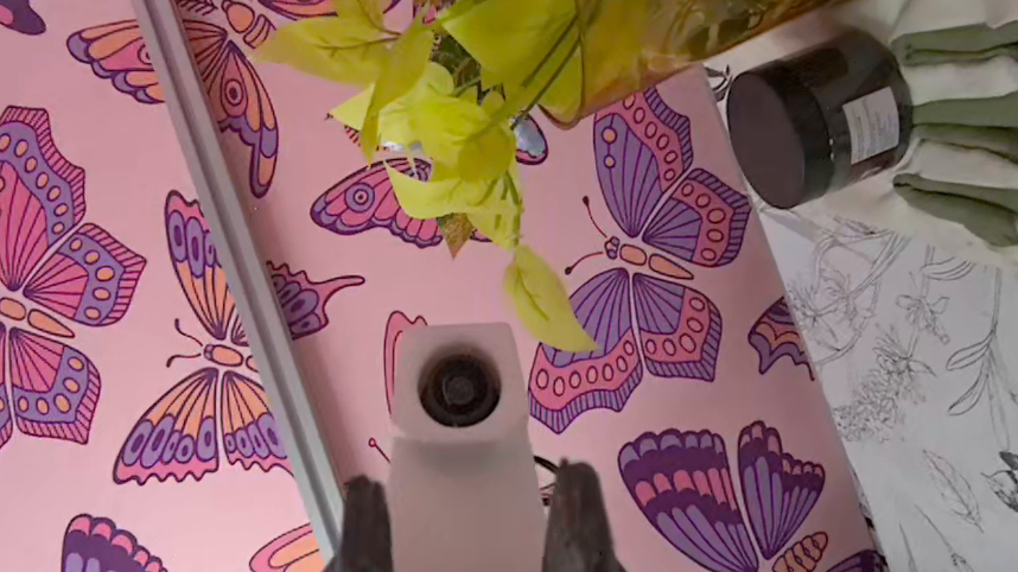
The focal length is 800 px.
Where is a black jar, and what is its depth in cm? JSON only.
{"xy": [818, 110], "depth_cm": 37.6}
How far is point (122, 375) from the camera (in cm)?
67.1
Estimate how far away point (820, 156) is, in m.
0.378
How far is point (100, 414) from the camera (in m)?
0.670
